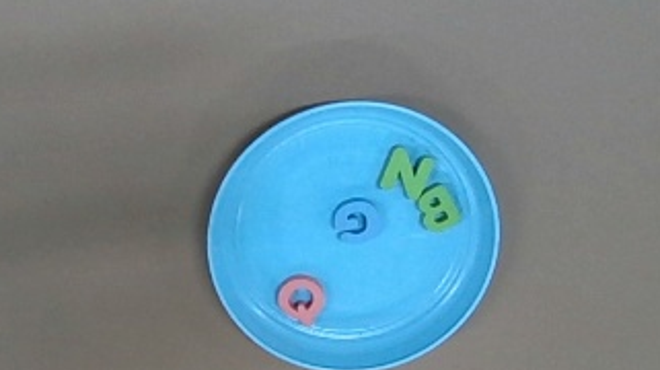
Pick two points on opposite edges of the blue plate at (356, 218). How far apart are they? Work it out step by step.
True size ~ 19.7 cm
Opposite edges: (208, 236), (498, 236)
Apparent size = 498 - 208 = 290 px
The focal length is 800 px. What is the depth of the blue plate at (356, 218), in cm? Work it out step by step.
Distance = focal length * true size / apparent size = 800 * 19.7 / 290 = 54.3 cm
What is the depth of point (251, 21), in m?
0.517
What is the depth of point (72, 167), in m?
0.547
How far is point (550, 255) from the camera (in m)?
0.566
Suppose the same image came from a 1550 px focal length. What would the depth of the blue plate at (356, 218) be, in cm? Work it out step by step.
Distance = focal length * true size / apparent size = 1550 * 19.7 / 290 = 105.3 cm
